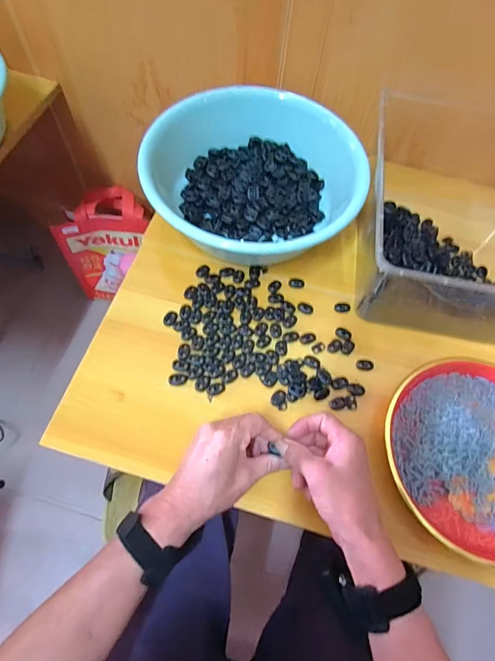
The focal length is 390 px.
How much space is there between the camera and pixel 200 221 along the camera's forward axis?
0.56m

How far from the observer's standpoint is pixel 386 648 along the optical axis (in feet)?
1.05

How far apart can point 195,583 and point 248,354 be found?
261 millimetres

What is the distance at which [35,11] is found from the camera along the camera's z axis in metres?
0.56

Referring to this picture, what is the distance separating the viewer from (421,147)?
606 mm

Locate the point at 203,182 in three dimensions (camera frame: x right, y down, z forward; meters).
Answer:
(-0.065, -0.218, 0.569)

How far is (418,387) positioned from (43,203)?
1.18 m

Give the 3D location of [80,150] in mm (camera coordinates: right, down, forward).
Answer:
(-332, -357, 767)

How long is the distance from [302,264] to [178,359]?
0.22m

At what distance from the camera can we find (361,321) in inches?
20.26

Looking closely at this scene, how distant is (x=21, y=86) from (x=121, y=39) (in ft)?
0.58

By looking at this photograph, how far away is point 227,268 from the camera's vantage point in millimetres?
537

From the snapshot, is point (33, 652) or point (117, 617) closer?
point (33, 652)

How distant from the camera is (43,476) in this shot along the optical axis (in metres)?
0.84

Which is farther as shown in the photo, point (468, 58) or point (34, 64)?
point (34, 64)

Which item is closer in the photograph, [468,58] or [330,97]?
[468,58]

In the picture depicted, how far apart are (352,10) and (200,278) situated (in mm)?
386

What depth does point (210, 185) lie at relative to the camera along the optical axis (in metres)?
0.57

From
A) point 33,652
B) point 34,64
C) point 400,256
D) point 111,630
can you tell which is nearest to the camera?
point 33,652

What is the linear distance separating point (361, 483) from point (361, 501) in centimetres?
1.6

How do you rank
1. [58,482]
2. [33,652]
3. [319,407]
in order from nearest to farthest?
[33,652], [319,407], [58,482]

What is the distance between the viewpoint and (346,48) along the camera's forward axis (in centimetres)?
51.9

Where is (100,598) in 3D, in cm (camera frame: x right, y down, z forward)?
(-11.7, 21.3, 30.7)
